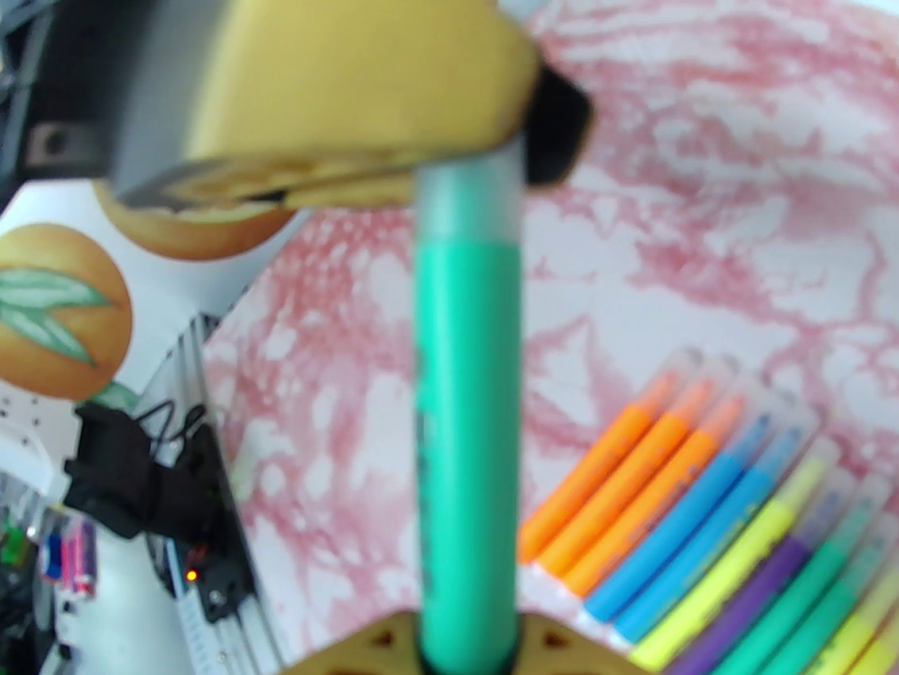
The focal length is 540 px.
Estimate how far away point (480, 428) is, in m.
0.065
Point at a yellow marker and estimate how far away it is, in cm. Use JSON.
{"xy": [835, 660], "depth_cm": 14.6}
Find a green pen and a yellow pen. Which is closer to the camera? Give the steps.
Green pen: pixel (467, 199), depth ≈ 6.1 cm
Yellow pen: pixel (884, 651), depth ≈ 13.5 cm
Depths: 6.1 < 13.5
Closer: green pen
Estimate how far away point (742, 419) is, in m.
0.217
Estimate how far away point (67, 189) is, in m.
0.426
